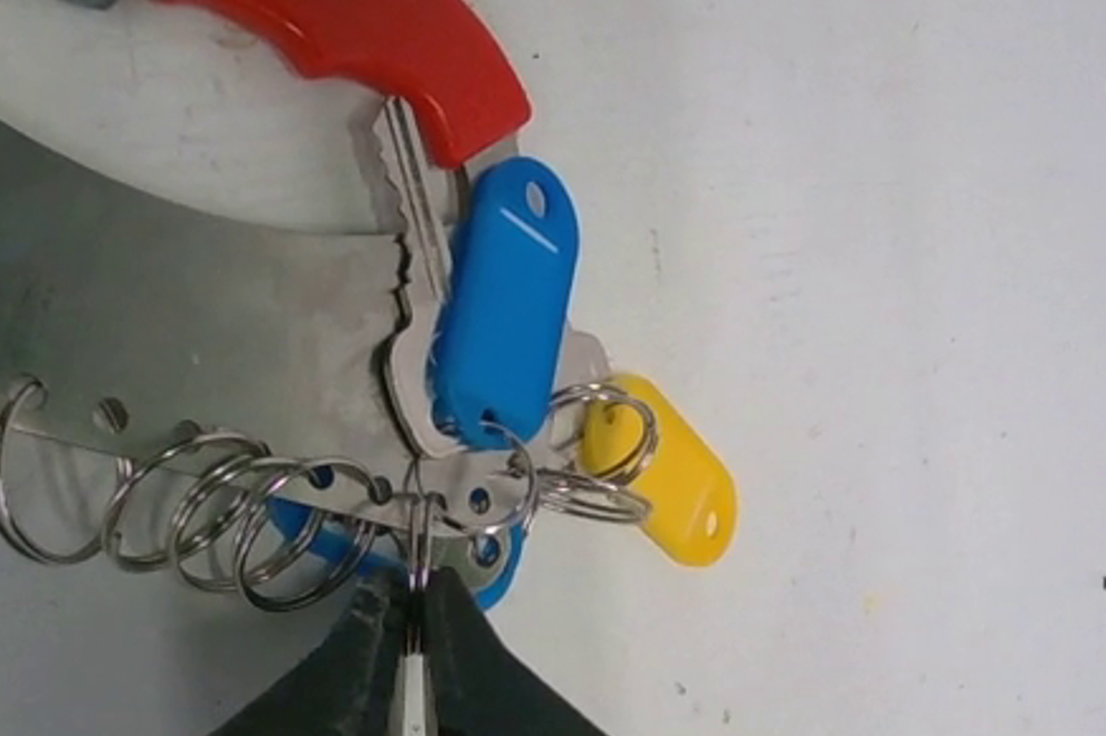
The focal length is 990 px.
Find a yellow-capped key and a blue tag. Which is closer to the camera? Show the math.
Yellow-capped key: pixel (687, 484), depth ≈ 18.9 cm
Blue tag: pixel (497, 362), depth ≈ 15.1 cm
Compare the depths: 15.1 < 18.9
Closer: blue tag
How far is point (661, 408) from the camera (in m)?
0.18
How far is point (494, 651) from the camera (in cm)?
10.8
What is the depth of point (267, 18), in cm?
13.4
